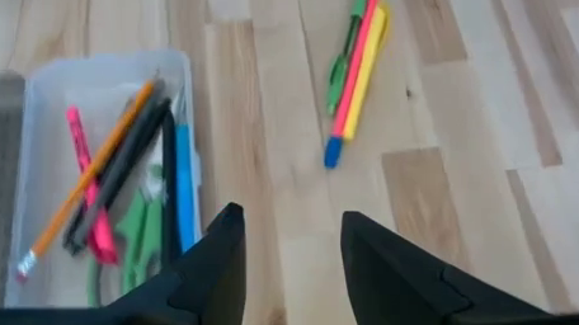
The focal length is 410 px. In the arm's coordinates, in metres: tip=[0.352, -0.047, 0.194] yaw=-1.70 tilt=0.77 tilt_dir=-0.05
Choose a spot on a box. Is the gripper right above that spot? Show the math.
Box: pixel (42, 94)
Spot straight below the gripper: (297, 303)
Offset right in the picture ≈ -0.205 m
Offset up in the picture ≈ 0.163 m
Picture right, in the arm's axes = (cos(yaw), sin(yaw)) = (cos(-1.70), sin(-1.70)) = (-0.129, -0.992)
Picture up, in the arm's axes = (-sin(yaw), cos(yaw)) = (0.992, -0.129)
Move = offset right × picture right + offset up × picture up = -0.205 × (-0.129, -0.992) + 0.163 × (0.992, -0.129) = (0.188, 0.182) m
New position = tip + move = (0.352, -0.047) + (0.188, 0.182) = (0.540, 0.135) m
Distance to move = √(0.188² + 0.182²) = 0.262 m
Lined up (within 0.02 m)? 0.262 ≥ 0.02, so no
